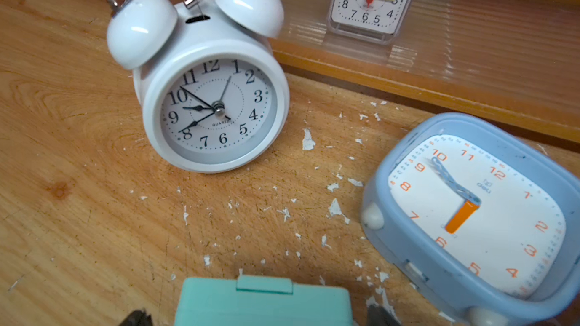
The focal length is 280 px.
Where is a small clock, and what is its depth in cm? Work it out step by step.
Location: (480, 217)
Endpoints: (431, 301), (531, 148)
Span in pixels = √((531 − 431)² + (301 − 148)²) = 183 px
Physical span ≈ 9.7 cm
Depth = focal length × physical span / span in pixels = 280 × 9.7 / 183 = 14.8 cm
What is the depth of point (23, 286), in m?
0.161
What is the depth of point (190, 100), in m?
0.150
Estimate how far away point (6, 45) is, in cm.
28.7
